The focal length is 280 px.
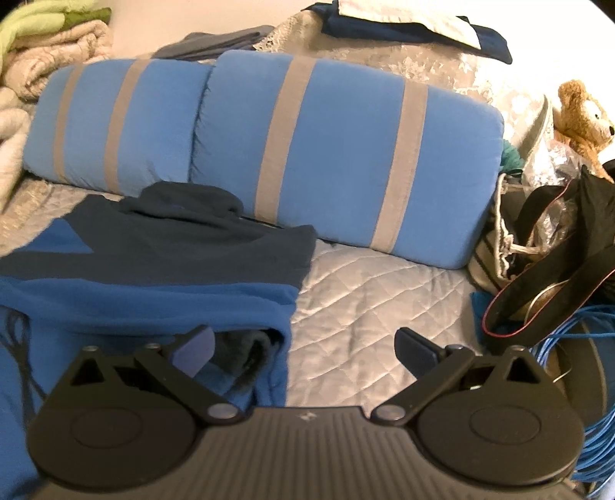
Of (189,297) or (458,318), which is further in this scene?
(458,318)

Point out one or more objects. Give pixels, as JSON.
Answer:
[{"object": "teddy bear", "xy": [584, 119]}]

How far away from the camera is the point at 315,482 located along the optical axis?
0.122 feet

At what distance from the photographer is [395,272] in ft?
1.52

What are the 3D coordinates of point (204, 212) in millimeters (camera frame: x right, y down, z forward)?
(-178, -80, 473)

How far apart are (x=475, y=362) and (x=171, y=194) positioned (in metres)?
0.53

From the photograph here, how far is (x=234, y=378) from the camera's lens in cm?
24.9

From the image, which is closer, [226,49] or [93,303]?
[93,303]

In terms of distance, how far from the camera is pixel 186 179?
52.2 cm

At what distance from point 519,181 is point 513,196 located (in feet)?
0.12

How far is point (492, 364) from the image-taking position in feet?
0.24

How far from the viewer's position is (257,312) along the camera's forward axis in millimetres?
289

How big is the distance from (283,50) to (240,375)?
61.6 centimetres

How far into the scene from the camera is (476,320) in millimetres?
399

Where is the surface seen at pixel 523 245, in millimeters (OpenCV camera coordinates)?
(381, -23, 391)

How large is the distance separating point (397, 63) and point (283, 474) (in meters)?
0.64

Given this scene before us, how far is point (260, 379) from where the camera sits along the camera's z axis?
0.897ft

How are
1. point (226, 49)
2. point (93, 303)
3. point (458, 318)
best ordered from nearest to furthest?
point (93, 303)
point (458, 318)
point (226, 49)
